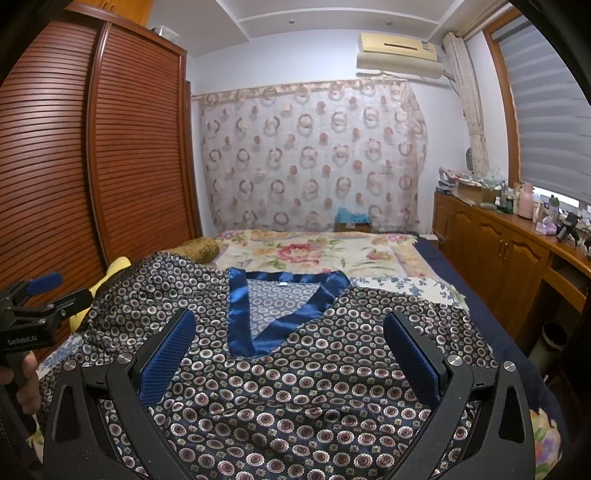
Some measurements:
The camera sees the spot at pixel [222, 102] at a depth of 1.914 metres.
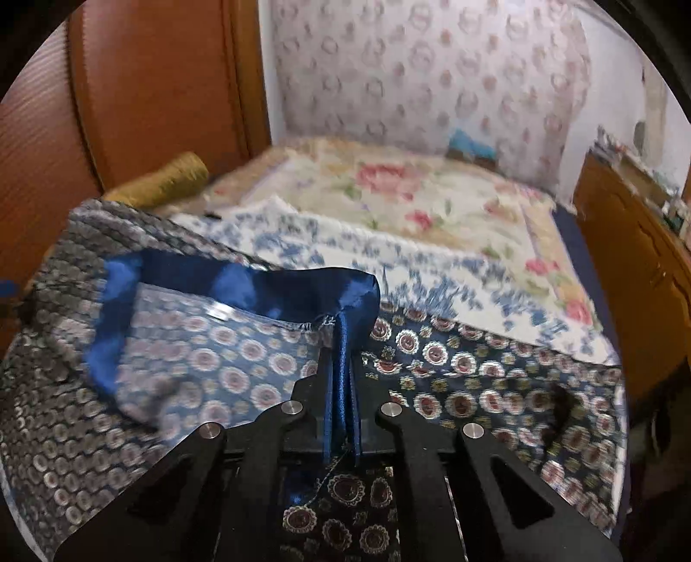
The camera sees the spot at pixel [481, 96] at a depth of 1.196 metres.
